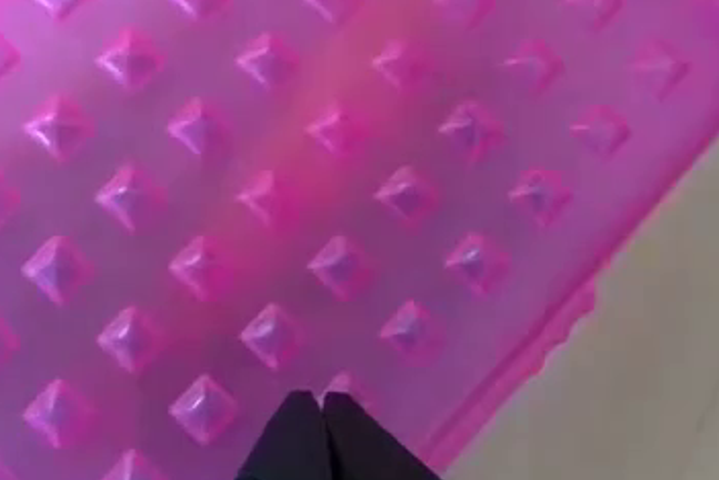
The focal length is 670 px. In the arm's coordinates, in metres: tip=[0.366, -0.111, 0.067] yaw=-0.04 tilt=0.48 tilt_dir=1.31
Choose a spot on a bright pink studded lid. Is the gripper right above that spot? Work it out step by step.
Bright pink studded lid: at (224, 185)
Spot straight below the gripper: (326, 429)
Gap right in the image ≈ -0.018 m
Gap up in the image ≈ 0.042 m
Image right, in the arm's axes = (cos(yaw), sin(yaw)) = (cos(-0.04), sin(-0.04)) = (0.999, -0.040)
Image up, in the arm's axes = (-sin(yaw), cos(yaw)) = (0.040, 0.999)
Move = gap right * image right + gap up * image up = -0.018 * (0.999, -0.040) + 0.042 * (0.040, 0.999) = (-0.016, 0.043) m
New position = tip + move = (0.366, -0.111) + (-0.016, 0.043) = (0.350, -0.068) m
Length of the move = sqrt((-0.016)^2 + 0.043^2) = 0.046 m
Lined up (within 0.02 m)? 0.046 >= 0.02, so no
